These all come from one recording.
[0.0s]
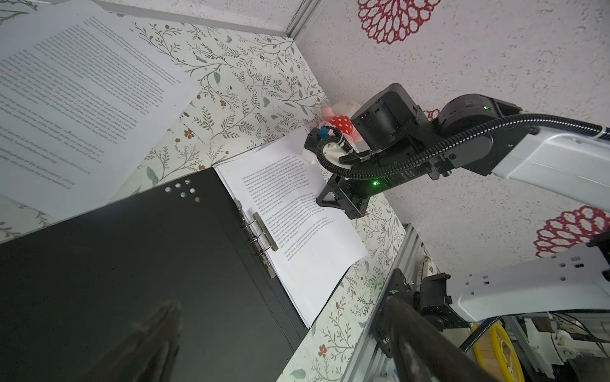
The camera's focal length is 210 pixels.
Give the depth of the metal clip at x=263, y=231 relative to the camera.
approximately 351 millimeters
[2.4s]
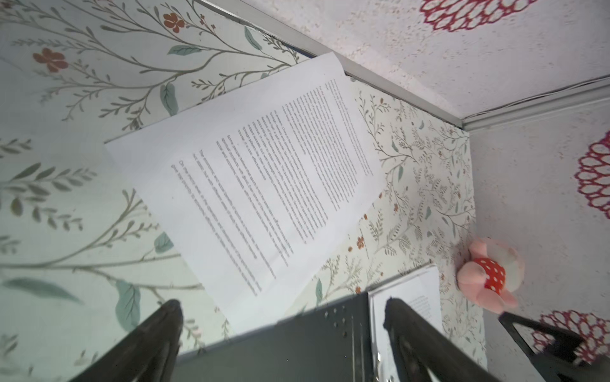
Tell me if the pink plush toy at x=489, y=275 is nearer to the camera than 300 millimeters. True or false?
false
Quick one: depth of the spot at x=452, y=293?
approximately 466 millimeters
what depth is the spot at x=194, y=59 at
approximately 195 millimeters
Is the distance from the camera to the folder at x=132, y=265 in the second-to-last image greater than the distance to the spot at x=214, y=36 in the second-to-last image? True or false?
false
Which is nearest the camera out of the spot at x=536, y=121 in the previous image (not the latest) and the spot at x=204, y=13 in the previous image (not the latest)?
the spot at x=536, y=121 in the previous image (not the latest)
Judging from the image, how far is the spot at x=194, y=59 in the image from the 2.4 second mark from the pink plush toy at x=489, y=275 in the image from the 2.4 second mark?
approximately 627 millimeters
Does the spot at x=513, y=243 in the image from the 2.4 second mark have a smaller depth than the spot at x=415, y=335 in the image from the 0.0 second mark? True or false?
false
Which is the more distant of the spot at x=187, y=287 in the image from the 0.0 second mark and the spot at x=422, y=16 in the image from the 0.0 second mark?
the spot at x=422, y=16 in the image from the 0.0 second mark
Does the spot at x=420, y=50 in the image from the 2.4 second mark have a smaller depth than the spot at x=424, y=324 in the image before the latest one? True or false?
false
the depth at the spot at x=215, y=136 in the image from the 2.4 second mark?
approximately 201 millimeters
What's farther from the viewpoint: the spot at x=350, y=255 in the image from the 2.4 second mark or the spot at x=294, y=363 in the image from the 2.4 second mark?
the spot at x=350, y=255 in the image from the 2.4 second mark
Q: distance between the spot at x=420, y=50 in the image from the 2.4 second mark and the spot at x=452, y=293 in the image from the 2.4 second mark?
approximately 466 millimeters
